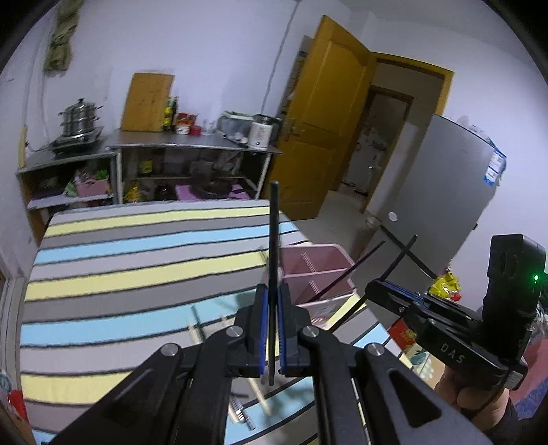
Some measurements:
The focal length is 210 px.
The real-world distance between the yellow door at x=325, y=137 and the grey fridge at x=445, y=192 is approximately 116 cm.
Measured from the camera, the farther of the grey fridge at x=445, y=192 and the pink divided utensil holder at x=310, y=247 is the grey fridge.
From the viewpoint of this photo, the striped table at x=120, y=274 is 33 cm away.
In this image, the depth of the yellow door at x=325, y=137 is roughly 166 cm.
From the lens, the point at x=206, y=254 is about 45 cm away.
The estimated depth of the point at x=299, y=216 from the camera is 215 cm.
